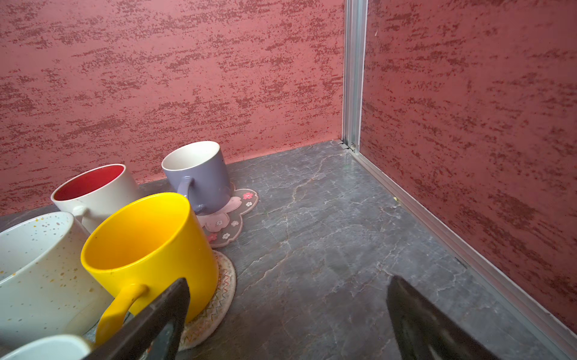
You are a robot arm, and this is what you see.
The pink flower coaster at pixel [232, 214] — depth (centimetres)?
32.0 centimetres
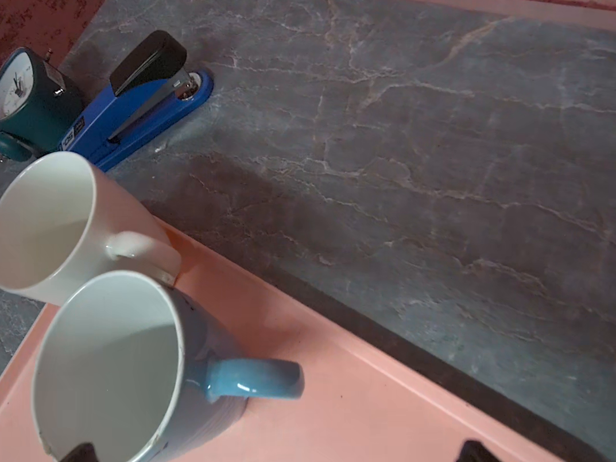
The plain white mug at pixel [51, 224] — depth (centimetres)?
24.3 centimetres
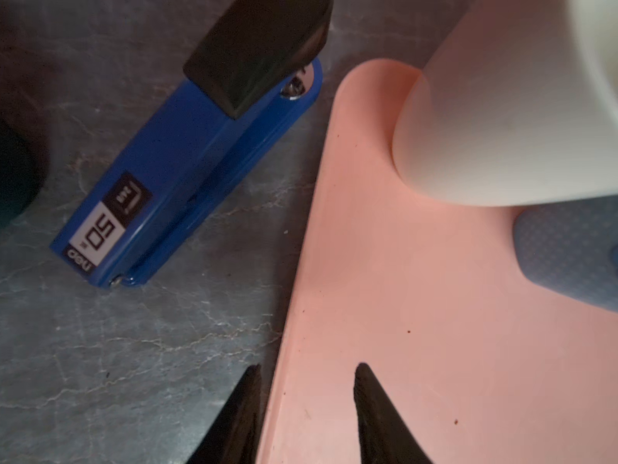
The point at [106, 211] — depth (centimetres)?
9.8 centimetres
